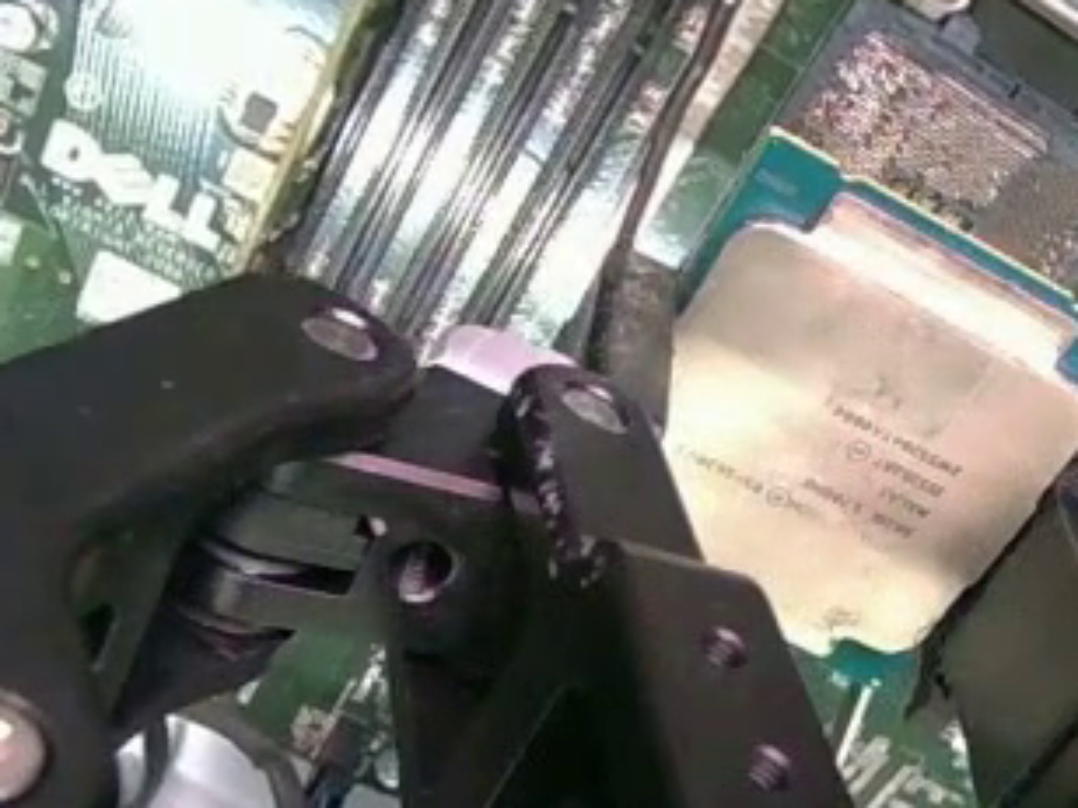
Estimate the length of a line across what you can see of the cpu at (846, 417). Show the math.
Physical size ≈ 4.3 cm
Edges: (677, 319), (1025, 521)
Size in the image = sqrt((1025 - 677)^2 + (521 - 319)^2) = 402 px
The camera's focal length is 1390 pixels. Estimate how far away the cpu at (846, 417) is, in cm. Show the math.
Depth = focal length * physical size / size in the image = 1390 * 4.3 / 402 = 14.9 cm
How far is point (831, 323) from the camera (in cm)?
13.4
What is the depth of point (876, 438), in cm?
14.1
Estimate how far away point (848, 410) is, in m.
0.139
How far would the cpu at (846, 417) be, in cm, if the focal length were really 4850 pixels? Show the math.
Depth = focal length * physical size / size in the image = 4850 * 4.3 / 402 = 51.9 cm
